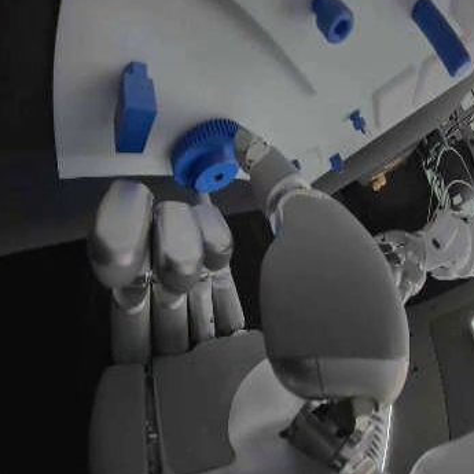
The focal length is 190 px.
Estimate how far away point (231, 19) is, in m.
0.059
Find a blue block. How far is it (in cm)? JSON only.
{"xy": [135, 106], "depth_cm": 5.1}
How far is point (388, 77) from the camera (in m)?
0.121
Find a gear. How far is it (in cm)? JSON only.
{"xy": [206, 157], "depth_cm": 11.5}
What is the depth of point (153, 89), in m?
0.058
